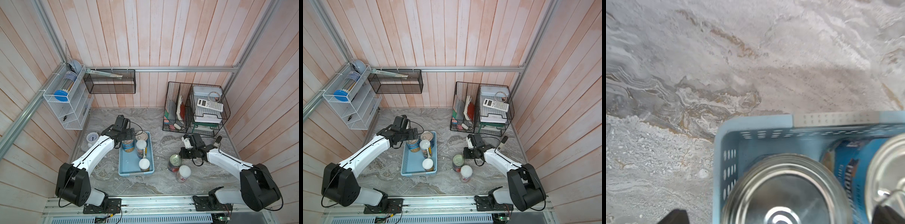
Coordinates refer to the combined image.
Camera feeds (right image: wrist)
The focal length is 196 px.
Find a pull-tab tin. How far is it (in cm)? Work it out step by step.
Position in the image: (796, 187)
Edges: (721, 214), (851, 214)
Size in pixels = 851 − 721 = 130 px
Physical size ≈ 8.4 cm
Distance = focal length × physical size ÷ size in pixels = 196 × 8.4 ÷ 130 = 12.7 cm
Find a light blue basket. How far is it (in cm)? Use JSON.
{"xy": [754, 125], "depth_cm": 16.4}
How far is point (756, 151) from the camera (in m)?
0.234
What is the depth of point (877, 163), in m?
0.136
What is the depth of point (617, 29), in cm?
24.8
